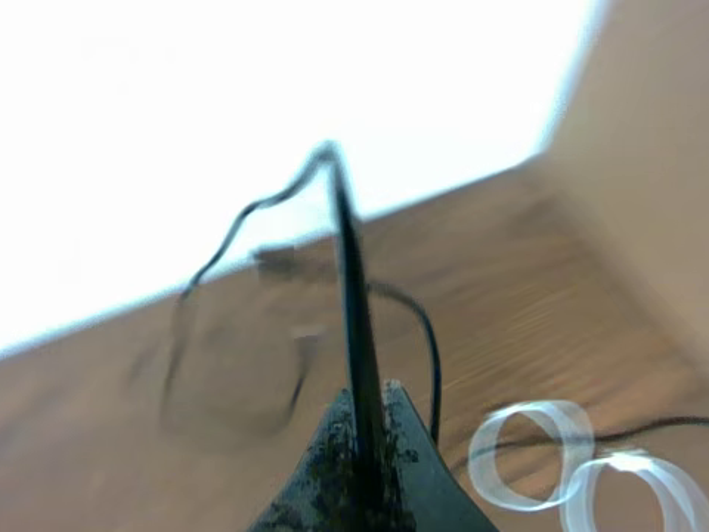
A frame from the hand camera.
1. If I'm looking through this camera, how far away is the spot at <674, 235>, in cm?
Seen from the camera, the spot at <674, 235> lies at a depth of 47.6 cm.
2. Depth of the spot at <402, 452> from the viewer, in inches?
The estimated depth of the spot at <402, 452> from the camera is 2.7 in.
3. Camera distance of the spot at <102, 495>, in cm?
The spot at <102, 495> lies at roughly 44.6 cm from the camera.
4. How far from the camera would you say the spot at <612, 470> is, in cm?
The spot at <612, 470> lies at roughly 45.5 cm from the camera.
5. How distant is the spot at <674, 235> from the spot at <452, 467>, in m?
Going straight from the spot at <452, 467> to the spot at <674, 235> covers 0.320 m.
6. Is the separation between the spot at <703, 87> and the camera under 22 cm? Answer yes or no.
No.
